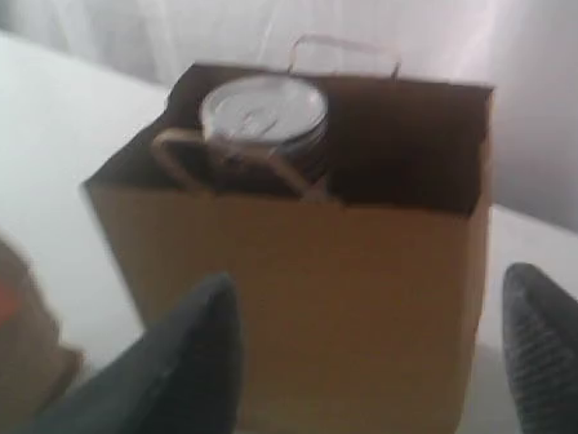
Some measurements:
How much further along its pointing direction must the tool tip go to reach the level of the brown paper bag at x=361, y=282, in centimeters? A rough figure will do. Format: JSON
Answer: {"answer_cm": 20}
